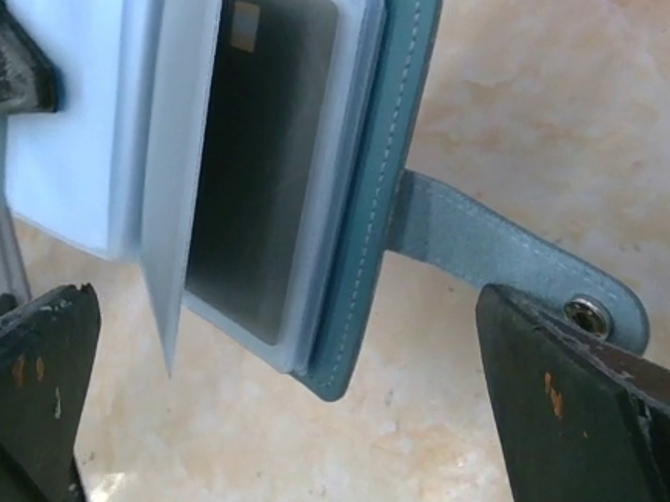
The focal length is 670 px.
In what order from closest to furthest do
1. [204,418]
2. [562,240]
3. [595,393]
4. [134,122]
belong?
[595,393] → [134,122] → [562,240] → [204,418]

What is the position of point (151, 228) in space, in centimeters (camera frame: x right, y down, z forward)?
(-5.2, -0.7, 18.8)

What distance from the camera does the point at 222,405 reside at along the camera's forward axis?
1.107 ft

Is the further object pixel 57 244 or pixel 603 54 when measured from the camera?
pixel 57 244

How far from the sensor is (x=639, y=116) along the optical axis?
0.244 metres

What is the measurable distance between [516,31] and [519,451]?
22.4 centimetres

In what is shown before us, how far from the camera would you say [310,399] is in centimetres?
29.9

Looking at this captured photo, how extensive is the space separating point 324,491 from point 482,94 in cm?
18.3

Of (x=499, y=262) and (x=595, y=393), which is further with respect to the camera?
(x=499, y=262)

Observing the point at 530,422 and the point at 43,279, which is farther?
the point at 43,279

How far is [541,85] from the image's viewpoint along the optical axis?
27.7 cm

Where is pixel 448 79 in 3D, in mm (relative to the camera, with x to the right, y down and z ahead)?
(54, -82, 315)

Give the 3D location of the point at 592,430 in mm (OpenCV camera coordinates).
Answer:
(35, 25, 95)

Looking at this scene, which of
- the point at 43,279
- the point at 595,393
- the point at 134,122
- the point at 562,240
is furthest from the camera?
the point at 43,279

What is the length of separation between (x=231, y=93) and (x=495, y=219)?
71 millimetres

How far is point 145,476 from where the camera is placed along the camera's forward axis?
0.357m

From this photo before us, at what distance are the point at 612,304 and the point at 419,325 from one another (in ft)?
0.487

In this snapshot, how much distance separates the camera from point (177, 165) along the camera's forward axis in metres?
0.152

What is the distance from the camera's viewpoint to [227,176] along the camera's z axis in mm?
171

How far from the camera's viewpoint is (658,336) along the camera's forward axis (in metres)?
0.214

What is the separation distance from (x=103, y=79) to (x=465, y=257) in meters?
0.116

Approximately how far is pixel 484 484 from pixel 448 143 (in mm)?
144

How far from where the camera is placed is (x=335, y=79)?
0.461 feet
